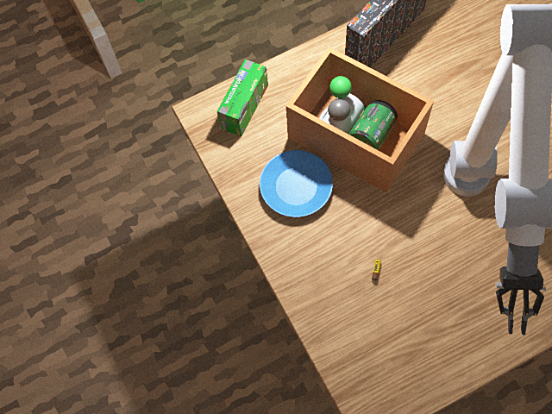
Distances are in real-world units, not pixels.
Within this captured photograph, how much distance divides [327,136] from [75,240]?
4.604 feet

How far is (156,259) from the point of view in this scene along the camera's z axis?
2.955m

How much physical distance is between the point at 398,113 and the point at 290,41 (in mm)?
1343

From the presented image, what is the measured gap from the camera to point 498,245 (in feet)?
6.428

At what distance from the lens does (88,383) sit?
2.791 meters

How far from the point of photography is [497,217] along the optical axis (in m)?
1.475

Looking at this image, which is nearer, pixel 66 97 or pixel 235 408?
pixel 235 408

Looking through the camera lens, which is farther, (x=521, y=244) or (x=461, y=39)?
(x=461, y=39)

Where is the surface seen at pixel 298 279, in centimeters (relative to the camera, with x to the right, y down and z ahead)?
(5.6, 17.7, 194.8)

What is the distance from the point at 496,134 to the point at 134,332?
5.284 ft

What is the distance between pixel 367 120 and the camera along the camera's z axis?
1.996 m

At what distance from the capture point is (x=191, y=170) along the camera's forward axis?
10.130ft

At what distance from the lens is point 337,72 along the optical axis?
2.056m

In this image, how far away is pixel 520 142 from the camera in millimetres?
1411

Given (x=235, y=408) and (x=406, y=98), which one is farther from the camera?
(x=235, y=408)

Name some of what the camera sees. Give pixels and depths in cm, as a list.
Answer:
- plate (296, 183): 204.1 cm
- ball (339, 109): 196.3 cm

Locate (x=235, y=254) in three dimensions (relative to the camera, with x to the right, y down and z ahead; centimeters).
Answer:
(-14.9, 17.5, 295.0)

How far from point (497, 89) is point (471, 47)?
2.116ft
